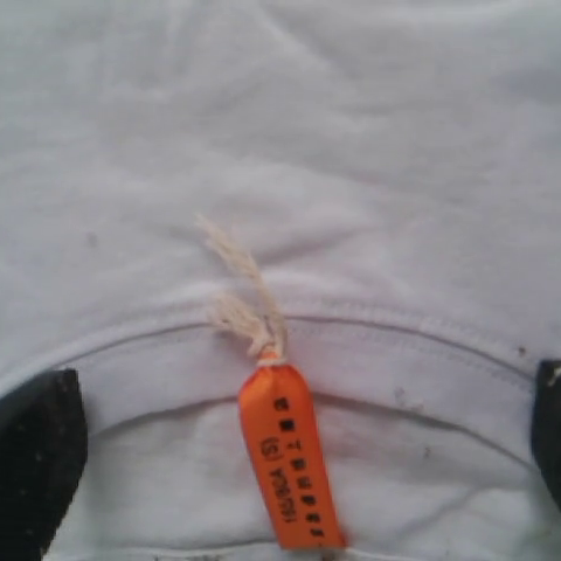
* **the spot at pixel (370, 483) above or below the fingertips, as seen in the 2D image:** Below
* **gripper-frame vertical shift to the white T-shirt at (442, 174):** Up 4.6 centimetres
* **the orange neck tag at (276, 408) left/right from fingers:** Left 0.6 centimetres
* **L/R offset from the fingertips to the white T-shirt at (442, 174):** Right 2.7 centimetres
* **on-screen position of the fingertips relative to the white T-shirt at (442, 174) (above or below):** Below
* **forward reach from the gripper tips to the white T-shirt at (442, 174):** 1.4 centimetres
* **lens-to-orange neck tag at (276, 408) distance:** 11.1 centimetres
